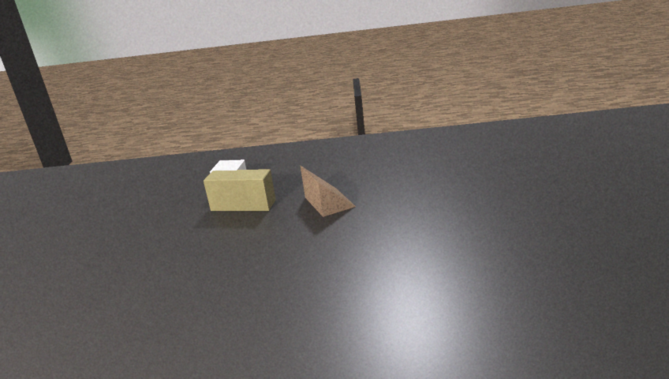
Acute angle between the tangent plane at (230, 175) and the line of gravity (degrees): 89
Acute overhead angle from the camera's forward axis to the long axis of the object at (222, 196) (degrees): 75
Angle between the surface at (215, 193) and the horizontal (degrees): 90
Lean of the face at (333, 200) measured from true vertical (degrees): 0
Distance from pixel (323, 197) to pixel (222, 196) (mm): 118
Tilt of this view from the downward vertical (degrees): 64
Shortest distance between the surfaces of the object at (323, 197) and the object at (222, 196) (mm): 34
